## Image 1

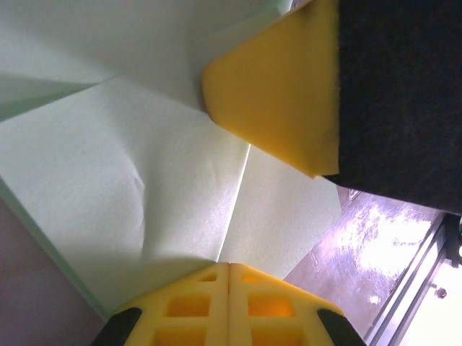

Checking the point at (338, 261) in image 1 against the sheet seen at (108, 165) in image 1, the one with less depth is the sheet seen at (108, 165) in image 1.
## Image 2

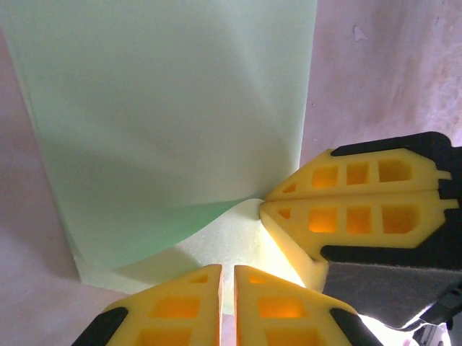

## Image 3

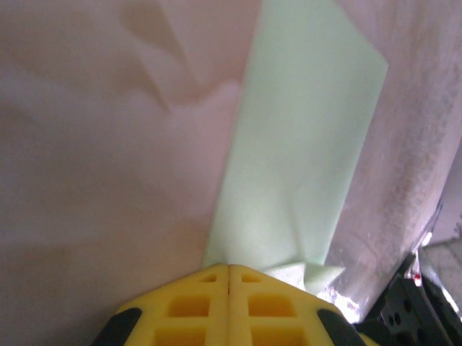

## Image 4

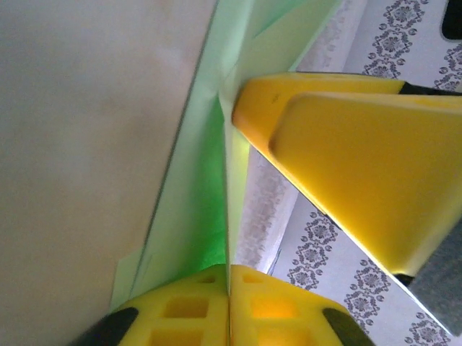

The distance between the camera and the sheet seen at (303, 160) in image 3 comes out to 0.11 metres.
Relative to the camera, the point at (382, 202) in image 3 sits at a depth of 0.22 metres.
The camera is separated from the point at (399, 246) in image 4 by 0.05 metres.
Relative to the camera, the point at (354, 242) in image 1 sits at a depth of 0.15 metres.
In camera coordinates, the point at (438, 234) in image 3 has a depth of 0.62 metres.
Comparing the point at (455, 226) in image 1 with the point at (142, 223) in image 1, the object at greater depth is the point at (455, 226) in image 1.
